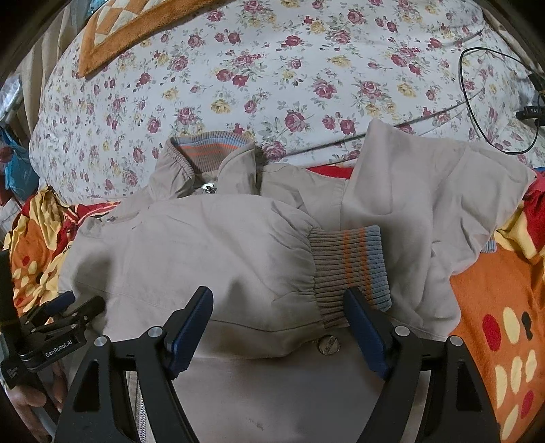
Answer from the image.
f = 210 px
<question>Which is at less depth: the metal snap button at (328, 344) or the floral sheet at (306, 68)?
A: the metal snap button B: the floral sheet</question>
<answer>A</answer>
<question>Work out how far pixel (201, 146) is from the camera's viewpoint.
A: 3.9 cm B: 24.2 cm C: 7.2 cm D: 13.2 cm</question>
<answer>B</answer>
<question>Which is the more faraway one, the ribbed cuff at (347, 269) or pixel (111, 286)?
A: the ribbed cuff at (347, 269) B: pixel (111, 286)</question>
<answer>B</answer>
